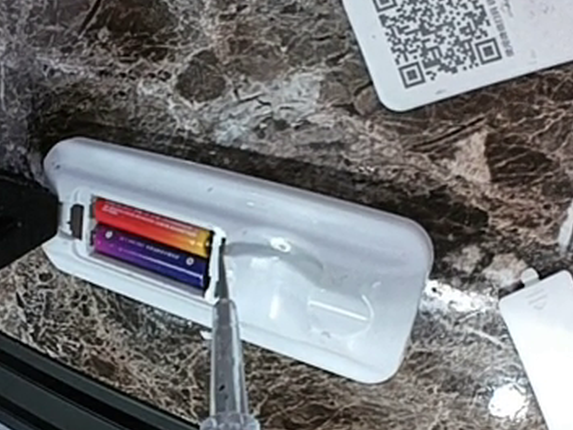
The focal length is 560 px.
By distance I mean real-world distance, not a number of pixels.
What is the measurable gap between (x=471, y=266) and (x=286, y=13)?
0.300 ft

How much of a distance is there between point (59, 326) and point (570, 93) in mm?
206

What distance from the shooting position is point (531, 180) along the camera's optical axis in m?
0.147

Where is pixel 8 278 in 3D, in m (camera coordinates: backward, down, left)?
(-0.219, 0.026, 0.120)

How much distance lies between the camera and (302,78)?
0.160 meters

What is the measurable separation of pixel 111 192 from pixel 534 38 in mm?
128

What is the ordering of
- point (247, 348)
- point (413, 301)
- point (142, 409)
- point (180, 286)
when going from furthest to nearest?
point (142, 409), point (247, 348), point (180, 286), point (413, 301)

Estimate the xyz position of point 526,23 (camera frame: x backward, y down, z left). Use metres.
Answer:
(-0.118, -0.045, -0.057)

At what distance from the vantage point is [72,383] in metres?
0.221

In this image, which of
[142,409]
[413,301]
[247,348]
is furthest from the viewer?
[142,409]

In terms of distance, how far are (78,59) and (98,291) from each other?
88mm

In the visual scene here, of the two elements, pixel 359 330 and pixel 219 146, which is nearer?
pixel 359 330

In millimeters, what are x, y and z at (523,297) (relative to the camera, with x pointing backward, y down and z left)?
(-151, 23, -69)

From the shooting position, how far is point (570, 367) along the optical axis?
0.492ft

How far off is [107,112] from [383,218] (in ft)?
0.332

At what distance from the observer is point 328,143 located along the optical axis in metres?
0.163

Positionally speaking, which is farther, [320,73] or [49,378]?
[49,378]

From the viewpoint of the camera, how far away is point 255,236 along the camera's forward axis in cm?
15.2

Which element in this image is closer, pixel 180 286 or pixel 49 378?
pixel 180 286

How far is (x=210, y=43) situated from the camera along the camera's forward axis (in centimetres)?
16.6

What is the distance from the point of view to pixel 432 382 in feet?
0.557

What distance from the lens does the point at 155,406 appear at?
0.688 feet

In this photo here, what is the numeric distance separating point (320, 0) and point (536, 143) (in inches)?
2.85
